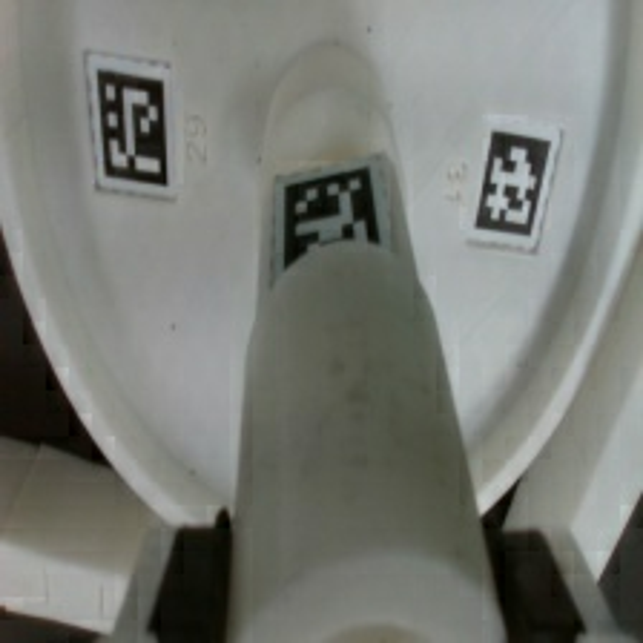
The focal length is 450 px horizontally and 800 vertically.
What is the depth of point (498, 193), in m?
0.15
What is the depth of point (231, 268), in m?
0.16
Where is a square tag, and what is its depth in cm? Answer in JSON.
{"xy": [130, 101], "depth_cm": 14.0}
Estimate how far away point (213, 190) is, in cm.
15.0
